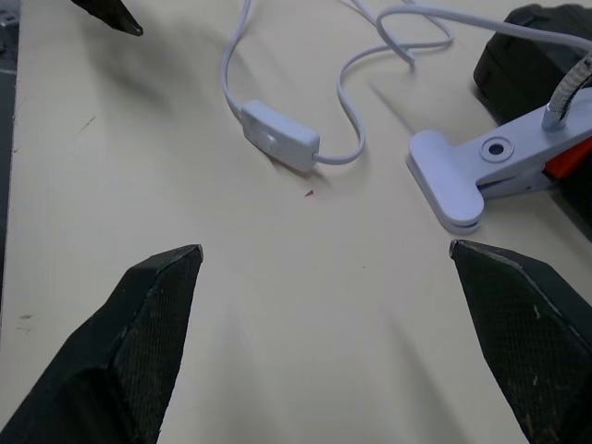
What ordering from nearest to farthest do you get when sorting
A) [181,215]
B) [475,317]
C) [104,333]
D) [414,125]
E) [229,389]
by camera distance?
[104,333]
[475,317]
[229,389]
[181,215]
[414,125]

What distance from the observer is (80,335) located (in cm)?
6.1

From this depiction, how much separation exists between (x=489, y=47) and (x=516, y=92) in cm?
4.9

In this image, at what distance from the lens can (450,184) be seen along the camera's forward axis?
22.9 cm

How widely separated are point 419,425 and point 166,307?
0.458ft

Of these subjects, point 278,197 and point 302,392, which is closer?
point 302,392

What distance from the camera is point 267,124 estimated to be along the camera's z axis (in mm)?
223

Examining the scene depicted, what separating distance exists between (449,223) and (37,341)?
0.745 feet

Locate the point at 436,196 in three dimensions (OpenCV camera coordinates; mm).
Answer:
(91, -16, 229)

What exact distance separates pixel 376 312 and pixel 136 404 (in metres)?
0.147

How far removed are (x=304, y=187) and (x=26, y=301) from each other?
16.0 centimetres

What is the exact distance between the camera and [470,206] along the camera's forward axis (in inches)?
8.61

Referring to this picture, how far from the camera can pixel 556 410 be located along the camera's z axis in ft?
0.203

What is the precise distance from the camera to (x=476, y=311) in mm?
90

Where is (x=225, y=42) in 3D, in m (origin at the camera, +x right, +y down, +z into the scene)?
(-0.057, -0.155, 0.313)

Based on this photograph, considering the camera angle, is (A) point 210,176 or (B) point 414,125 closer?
(A) point 210,176

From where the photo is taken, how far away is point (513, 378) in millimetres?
73

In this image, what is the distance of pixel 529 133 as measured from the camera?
21.9 cm

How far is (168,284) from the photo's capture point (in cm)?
7.8

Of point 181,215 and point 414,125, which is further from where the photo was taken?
point 414,125

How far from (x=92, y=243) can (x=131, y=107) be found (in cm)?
11.1

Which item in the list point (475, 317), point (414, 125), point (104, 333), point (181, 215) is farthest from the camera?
point (414, 125)

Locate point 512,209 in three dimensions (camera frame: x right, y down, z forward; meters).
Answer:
(0.149, -0.008, 0.244)
